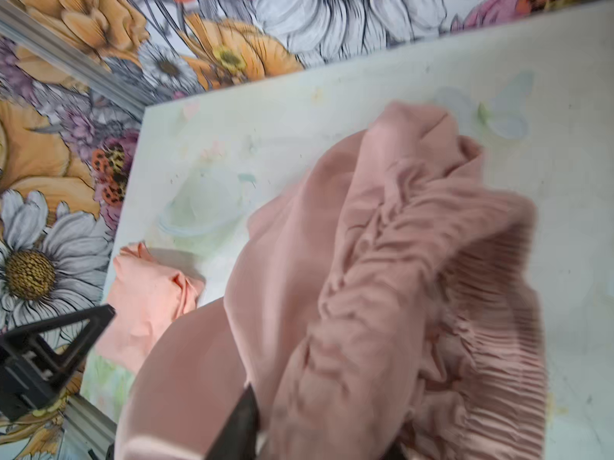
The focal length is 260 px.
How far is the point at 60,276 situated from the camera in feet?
1.960

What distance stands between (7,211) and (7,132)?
14.5cm

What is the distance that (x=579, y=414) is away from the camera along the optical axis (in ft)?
0.805

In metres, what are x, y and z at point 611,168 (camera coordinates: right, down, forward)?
(0.317, -0.059, 0.276)

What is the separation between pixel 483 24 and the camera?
369 millimetres

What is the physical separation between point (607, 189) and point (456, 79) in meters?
0.207

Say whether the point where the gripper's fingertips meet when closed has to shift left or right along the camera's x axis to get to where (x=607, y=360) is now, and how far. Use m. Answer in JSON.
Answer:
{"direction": "right", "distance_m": 0.292}

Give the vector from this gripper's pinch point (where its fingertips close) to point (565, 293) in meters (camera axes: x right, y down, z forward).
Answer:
(0.272, 0.007, 0.177)

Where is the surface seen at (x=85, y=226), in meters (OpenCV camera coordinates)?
(-0.552, -0.007, 0.636)

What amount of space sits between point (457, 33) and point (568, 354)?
1.312 feet

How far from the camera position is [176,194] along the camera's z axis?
0.582m

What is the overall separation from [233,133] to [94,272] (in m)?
0.506

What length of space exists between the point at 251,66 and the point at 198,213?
0.981 ft

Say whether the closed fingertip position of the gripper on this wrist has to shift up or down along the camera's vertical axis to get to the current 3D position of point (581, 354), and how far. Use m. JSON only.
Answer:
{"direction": "down", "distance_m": 0.061}

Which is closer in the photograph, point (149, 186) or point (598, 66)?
point (598, 66)

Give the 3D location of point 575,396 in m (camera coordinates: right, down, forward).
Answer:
(0.264, 0.154, 0.250)

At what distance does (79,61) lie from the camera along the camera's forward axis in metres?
0.593

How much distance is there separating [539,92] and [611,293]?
222mm

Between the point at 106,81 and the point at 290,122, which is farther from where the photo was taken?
the point at 106,81

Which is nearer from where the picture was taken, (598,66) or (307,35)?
(598,66)

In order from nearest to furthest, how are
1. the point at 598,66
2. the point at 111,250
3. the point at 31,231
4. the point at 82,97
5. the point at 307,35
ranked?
the point at 598,66, the point at 307,35, the point at 31,231, the point at 82,97, the point at 111,250

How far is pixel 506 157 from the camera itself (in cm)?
31.8

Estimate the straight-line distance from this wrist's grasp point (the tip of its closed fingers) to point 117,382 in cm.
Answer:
66.8

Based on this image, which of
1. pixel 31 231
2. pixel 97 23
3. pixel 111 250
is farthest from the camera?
pixel 111 250

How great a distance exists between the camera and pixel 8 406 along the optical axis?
0.208 m

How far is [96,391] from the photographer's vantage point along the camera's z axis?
57.2 centimetres

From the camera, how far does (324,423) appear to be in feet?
0.203
